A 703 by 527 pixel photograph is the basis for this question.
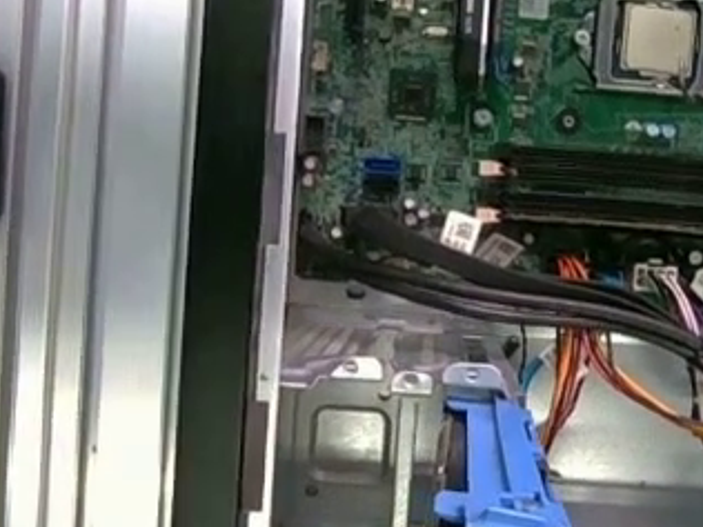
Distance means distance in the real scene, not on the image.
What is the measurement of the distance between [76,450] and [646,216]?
289mm

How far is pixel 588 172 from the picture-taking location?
383 millimetres

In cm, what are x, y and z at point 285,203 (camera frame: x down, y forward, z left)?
(-1.7, 25.1, 1.8)

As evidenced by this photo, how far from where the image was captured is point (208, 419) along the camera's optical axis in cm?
24.8

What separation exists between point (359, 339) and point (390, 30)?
0.460ft

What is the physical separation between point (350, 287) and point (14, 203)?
0.17 metres

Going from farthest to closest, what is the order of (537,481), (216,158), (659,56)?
(659,56)
(216,158)
(537,481)

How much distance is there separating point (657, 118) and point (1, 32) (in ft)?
1.01

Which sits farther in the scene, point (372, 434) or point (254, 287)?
point (372, 434)

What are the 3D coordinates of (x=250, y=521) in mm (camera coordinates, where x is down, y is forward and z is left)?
(73, 255, 28)

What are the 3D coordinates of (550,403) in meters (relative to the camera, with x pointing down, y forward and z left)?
(0.058, 0.359, -0.082)

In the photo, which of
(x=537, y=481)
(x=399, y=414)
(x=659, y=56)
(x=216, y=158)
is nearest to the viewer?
(x=537, y=481)

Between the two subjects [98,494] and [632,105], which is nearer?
[632,105]

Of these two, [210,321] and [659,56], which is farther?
[659,56]

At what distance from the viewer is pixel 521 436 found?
0.20m

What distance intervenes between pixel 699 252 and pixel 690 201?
0.02m

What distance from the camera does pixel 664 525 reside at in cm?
40.8

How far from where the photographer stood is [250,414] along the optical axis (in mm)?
252

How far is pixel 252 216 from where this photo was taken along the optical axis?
24.6 centimetres

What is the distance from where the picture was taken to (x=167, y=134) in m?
0.42

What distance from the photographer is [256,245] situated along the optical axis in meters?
0.25

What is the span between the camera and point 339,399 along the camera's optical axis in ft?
1.37
